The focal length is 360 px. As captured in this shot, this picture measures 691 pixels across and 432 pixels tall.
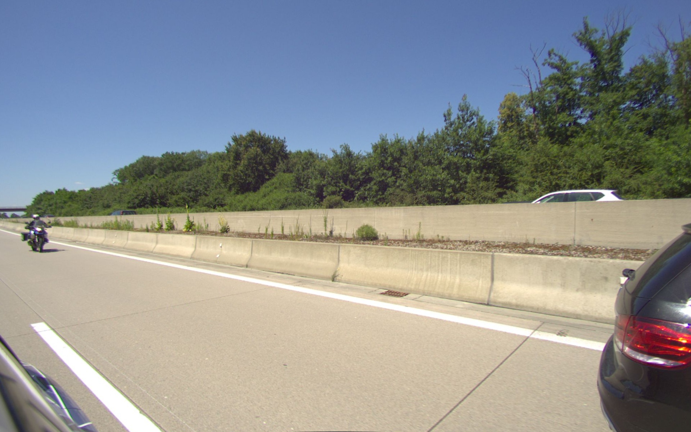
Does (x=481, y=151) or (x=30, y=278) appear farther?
(x=481, y=151)

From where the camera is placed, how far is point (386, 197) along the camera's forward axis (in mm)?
39046

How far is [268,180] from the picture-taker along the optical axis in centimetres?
6546

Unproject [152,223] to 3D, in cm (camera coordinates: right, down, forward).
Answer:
(-1111, 47, 2130)

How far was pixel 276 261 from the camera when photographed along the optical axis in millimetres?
9732

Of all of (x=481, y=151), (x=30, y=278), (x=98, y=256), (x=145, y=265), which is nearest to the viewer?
(x=30, y=278)

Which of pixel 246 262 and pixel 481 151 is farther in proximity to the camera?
pixel 481 151

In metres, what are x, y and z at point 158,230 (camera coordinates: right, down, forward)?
(-8.67, 0.74, 17.09)

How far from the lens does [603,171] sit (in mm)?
25019

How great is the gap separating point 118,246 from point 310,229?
11621mm

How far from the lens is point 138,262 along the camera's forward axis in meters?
12.3

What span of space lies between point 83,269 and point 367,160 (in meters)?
34.8

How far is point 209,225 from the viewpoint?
54.9 feet

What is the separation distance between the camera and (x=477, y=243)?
27.2ft

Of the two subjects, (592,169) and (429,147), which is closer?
(592,169)

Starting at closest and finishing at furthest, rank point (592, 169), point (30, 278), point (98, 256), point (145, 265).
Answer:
point (30, 278) → point (145, 265) → point (98, 256) → point (592, 169)

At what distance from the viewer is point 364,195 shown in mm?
44485

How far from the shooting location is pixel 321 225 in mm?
11938

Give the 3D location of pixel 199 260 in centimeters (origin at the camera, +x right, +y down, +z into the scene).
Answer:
(-482, 152, 1230)

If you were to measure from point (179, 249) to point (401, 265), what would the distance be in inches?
387

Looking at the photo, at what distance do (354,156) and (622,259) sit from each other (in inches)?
1750

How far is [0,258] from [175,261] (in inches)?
309

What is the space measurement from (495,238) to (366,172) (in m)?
34.1
